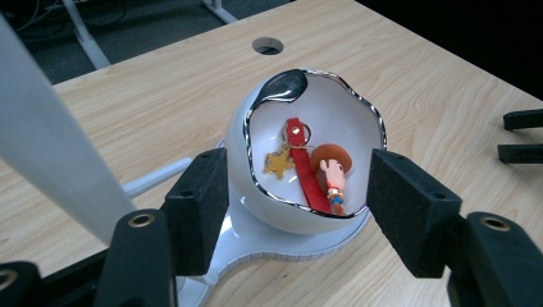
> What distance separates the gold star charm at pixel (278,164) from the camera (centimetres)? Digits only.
27.1
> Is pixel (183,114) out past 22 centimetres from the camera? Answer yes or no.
yes
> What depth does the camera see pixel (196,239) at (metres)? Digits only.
0.073
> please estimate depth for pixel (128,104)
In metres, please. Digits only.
0.337
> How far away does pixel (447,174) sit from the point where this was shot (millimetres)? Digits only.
315
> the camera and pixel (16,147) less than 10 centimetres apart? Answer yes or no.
yes
